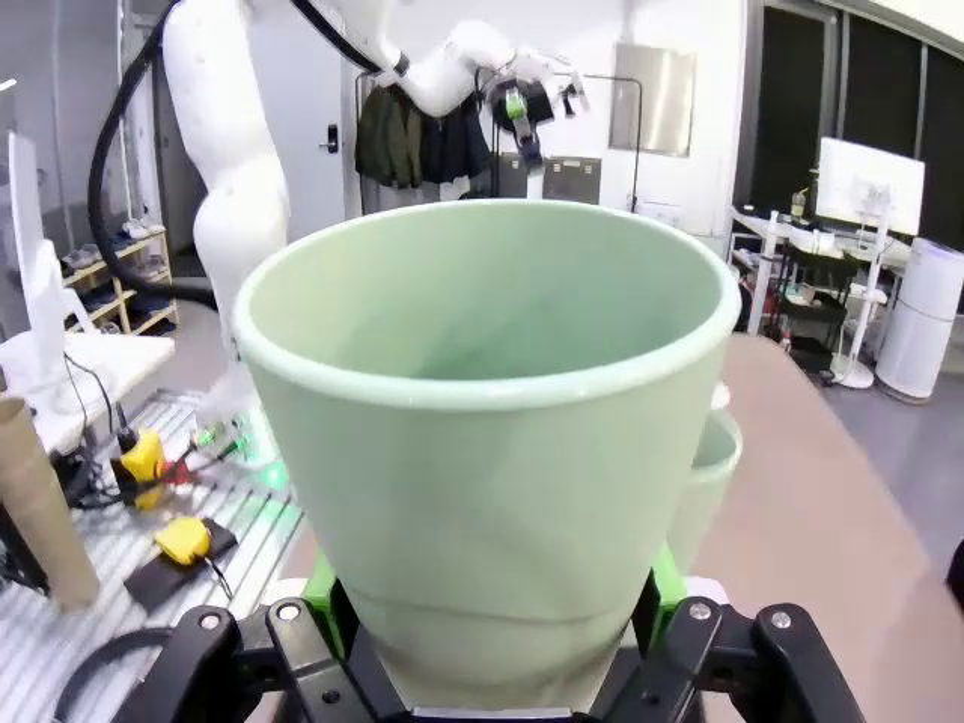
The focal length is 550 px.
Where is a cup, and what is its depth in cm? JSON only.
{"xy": [470, 549], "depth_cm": 7.0}
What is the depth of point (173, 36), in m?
0.477
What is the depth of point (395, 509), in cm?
6.8
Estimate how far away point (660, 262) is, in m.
0.100
